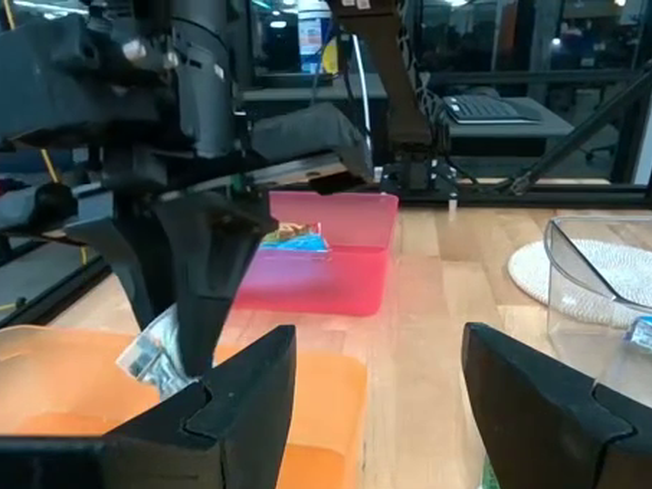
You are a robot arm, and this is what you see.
### Find the depth of the silvery wrapped bar seen at (154, 357).
0.193m

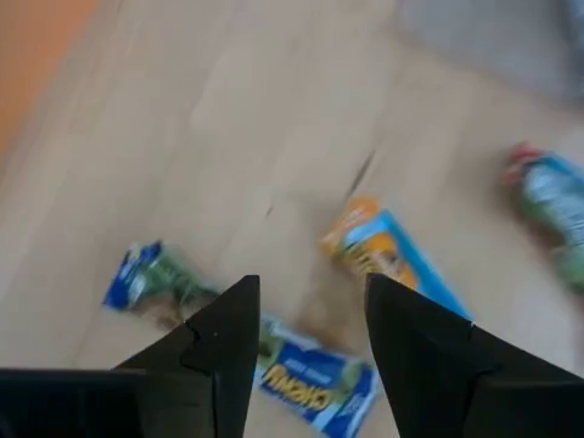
### Find the depth of the blue-wrapped granola bar seen at (292, 370).
0.175m

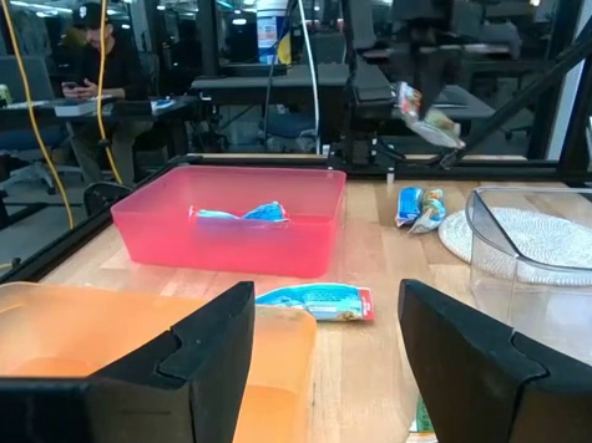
### Find the depth of the bar seen at (426, 115).
0.480m

